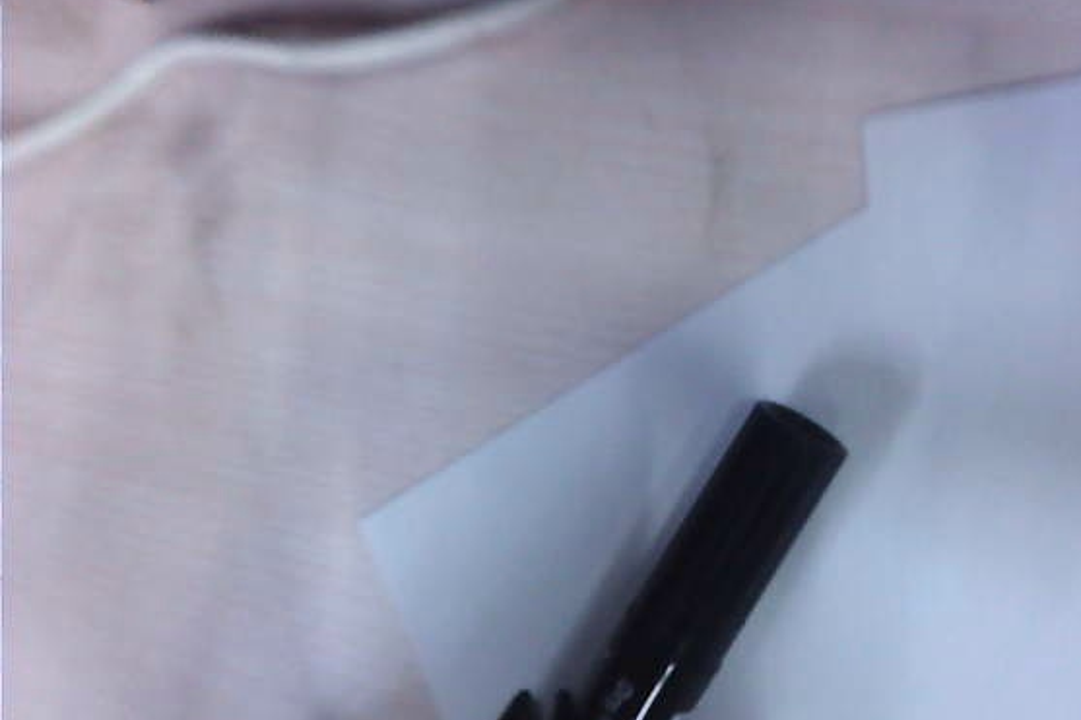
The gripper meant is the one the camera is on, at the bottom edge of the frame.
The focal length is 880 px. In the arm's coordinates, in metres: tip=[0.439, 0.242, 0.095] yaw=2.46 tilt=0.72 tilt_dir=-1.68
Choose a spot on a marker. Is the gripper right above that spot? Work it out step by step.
Marker: at (722, 569)
Going straight down, the gripper lands at: (682, 627)
Error right in the image ≈ 0.006 m
Error up in the image ≈ 0.009 m
Image right, in the arm's axes = (cos(yaw), sin(yaw)) = (cos(2.46), sin(2.46)) = (-0.777, 0.630)
Image up, in the arm's axes = (-sin(yaw), cos(yaw)) = (-0.630, -0.777)
Move = error right × image right + error up × image up = 0.006 × (-0.777, 0.630) + 0.009 × (-0.630, -0.777) = (-0.010, -0.003) m
New position = tip + move = (0.439, 0.242) + (-0.010, -0.003) = (0.429, 0.239) m
Length of the move = √((-0.010)² + (-0.003)²) = 0.010 m
Lined up (within 0.02 m)? 0.010 < 0.02, so yes
